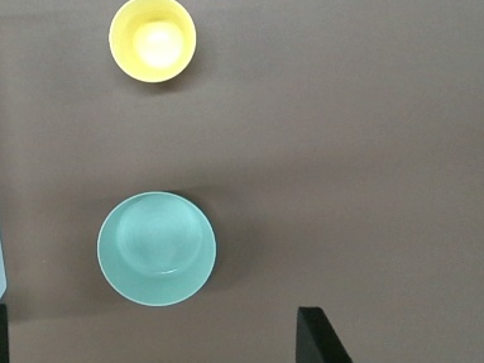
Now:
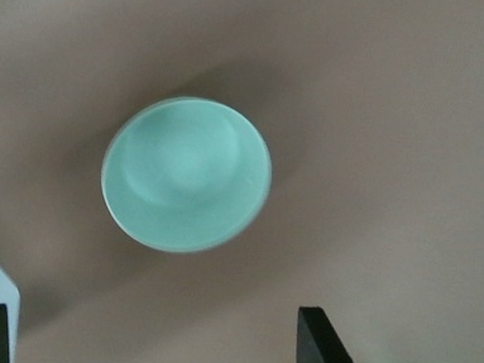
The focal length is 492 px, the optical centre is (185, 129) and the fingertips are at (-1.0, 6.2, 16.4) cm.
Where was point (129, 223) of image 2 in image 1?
[107, 269]
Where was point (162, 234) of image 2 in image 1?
[127, 286]
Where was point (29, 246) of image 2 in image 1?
[32, 257]
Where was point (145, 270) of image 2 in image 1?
[108, 308]
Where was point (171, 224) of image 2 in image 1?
[135, 281]
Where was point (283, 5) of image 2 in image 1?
[263, 164]
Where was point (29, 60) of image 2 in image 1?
[93, 133]
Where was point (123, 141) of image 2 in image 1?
[123, 209]
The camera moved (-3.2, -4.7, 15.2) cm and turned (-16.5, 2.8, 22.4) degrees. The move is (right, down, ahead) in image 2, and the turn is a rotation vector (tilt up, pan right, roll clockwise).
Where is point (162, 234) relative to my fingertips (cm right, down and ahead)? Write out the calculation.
Match in image 1: (127, 286)
Lens distortion: small
Without the rotation = (127, 286) rotated by (16.5, -2.8, -22.4) degrees = (141, 157)
Disparity in y = 157 - 234 = -77 px
Pixels from centre = 157 - 129 = 28 px
Depth = (focal length × move down - pixels from centre × move ahead) / disparity = (492 × (-4.7) - 28 × 15.2) / (-77) = (-2312.4 - 425.6) / (-77) = -2738 / (-77) = 35.6 cm
Right of the camera = (x - centre x) × depth / focal length = (162 - 185) × 35.6 / 492 = -1.7 cm
Down from the camera = (y - centre y) × depth / focal length = (234 - 129) × 35.6 / 492 = 7.6 cm
Offset = (right, down, depth) - fingertips = (-1.7, 7.6, 35.6) - (-1.0, 6.2, 16.4) = (-0.7, 1.4, 19.2) cm
Would the fingertips close on that exact spot? no
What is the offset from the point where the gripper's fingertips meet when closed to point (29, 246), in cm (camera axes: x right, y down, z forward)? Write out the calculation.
Match in image 1: (32, 257)
Lens distortion: small
Without the rotation = (32, 257) rotated by (16.5, -2.8, -22.4) degrees = (45, 168)
Disparity in y = 168 - 246 = -78 px
Pixels from centre = 168 - 129 = 39 px
Depth = (focal length × move down - pixels from centre × move ahead) / disparity = (492 × (-4.7) - 39 × 15.2) / (-78) = (-2312.4 - 592.8) / (-78) = -2905.2 / (-78) = 37.2 cm
Right of the camera = (x - centre x) × depth / focal length = (29 - 185) × 37.2 / 492 = -11.8 cm
Down from the camera = (y - centre y) × depth / focal length = (246 - 129) × 37.2 / 492 = 8.8 cm
Offset = (right, down, depth) - fingertips = (-11.8, 8.8, 37.2) - (-1.0, 6.2, 16.4) = (-10.8, 2.6, 20.8) cm
Would the fingertips close on that exact spot? no
